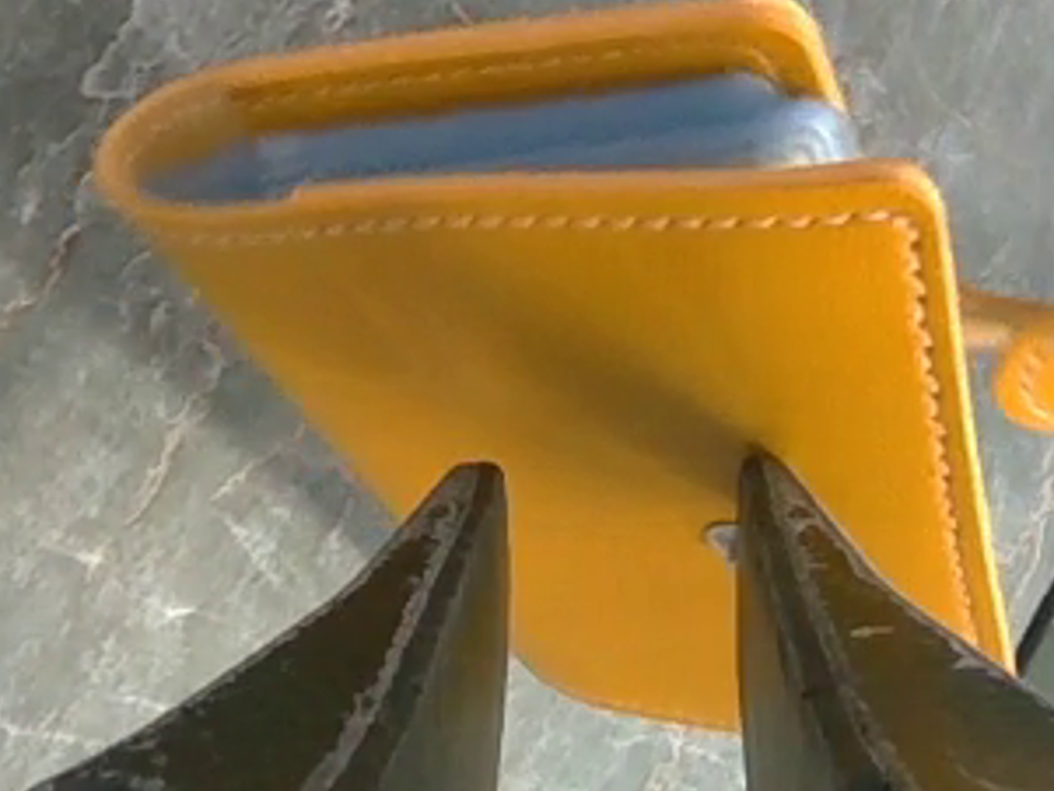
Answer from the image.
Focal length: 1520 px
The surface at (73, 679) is 0 cm above the table.
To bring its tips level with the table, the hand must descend 6 cm.
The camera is 15 cm above the table.
